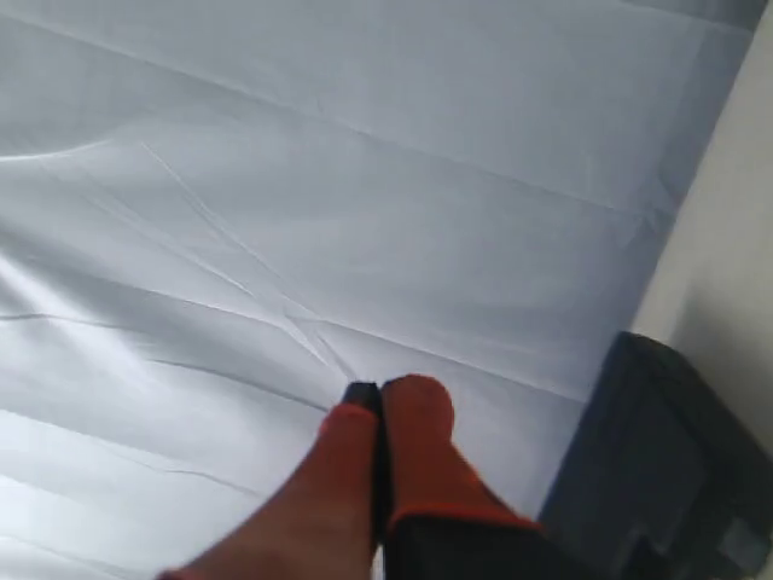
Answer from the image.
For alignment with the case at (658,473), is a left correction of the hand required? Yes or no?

No.

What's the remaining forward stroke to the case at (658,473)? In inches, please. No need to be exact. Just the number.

9

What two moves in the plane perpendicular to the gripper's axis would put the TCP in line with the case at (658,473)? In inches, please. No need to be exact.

right: 8; down: 8

